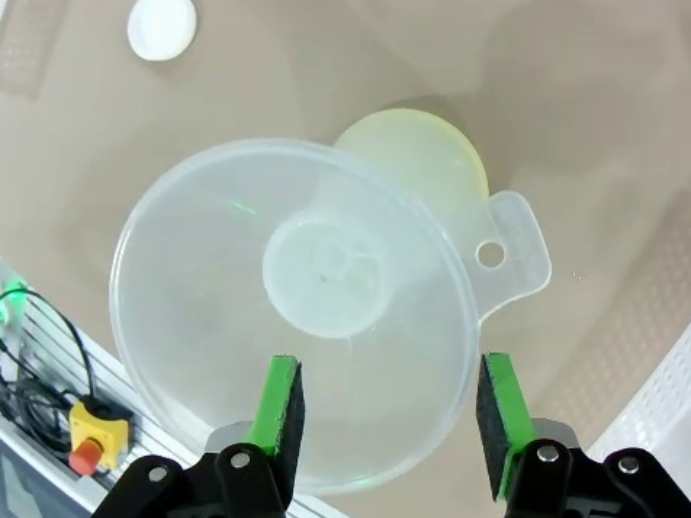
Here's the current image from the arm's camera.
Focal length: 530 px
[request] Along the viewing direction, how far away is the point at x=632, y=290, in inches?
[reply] 12.1
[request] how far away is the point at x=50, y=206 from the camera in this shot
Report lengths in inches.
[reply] 16.5
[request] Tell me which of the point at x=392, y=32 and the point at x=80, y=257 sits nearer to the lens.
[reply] point at x=392, y=32
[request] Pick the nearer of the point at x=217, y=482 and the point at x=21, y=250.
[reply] point at x=217, y=482
